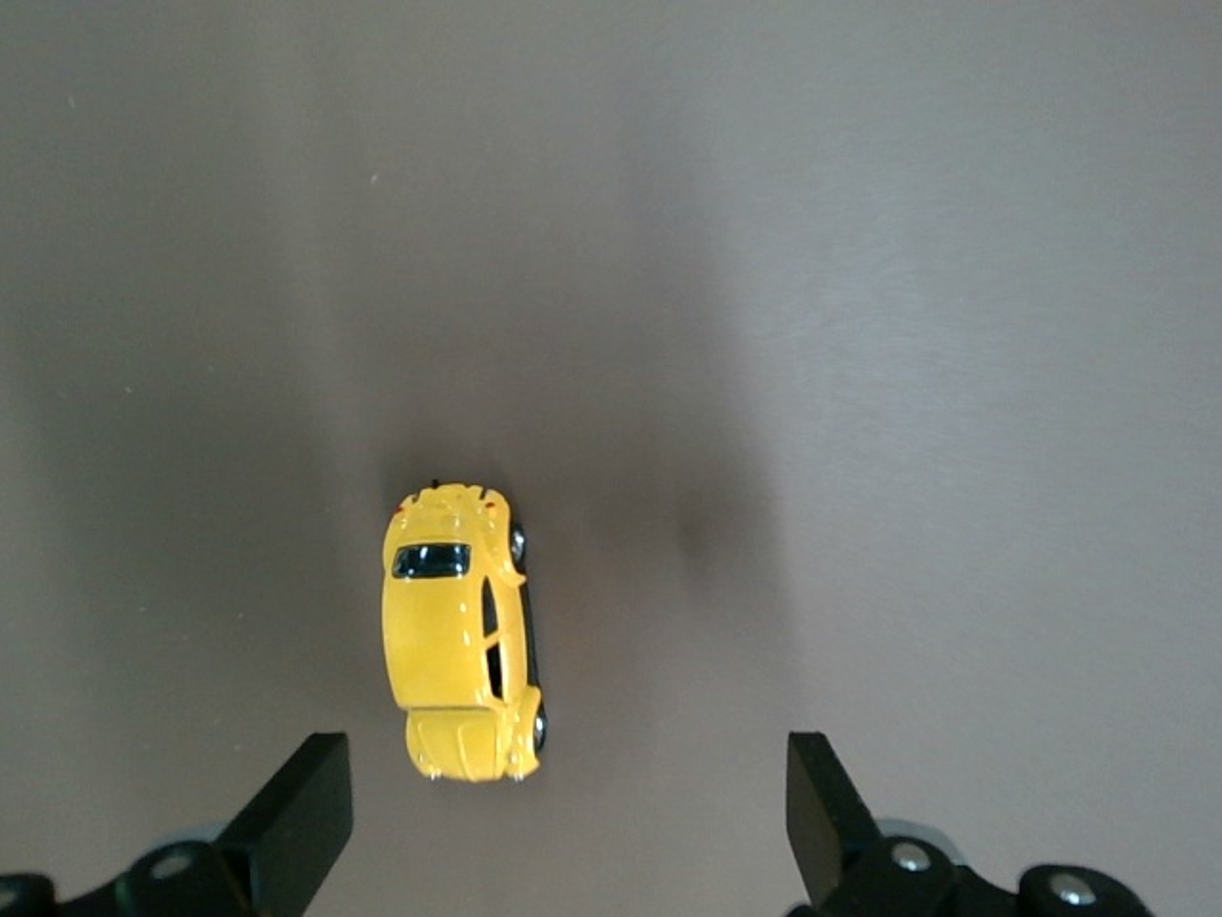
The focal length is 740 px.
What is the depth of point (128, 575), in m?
0.287
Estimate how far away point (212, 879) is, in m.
0.101
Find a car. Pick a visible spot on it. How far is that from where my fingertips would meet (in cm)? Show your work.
Where the fingertips would meet: at (570, 746), depth ≈ 16.4 cm
Car: at (461, 639), depth ≈ 23.1 cm
Ahead = object depth − fingertip depth = 23.1 − 16.4 = 6.7 cm
Right of the fingertips ≈ -3.8 cm
Down from the fingertips ≈ -0.8 cm
Total distance = √(ahead² + right² + down²) = √(6.7² + (-3.8)² + (-0.8)²) = 7.7 cm
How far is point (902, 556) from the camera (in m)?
0.241
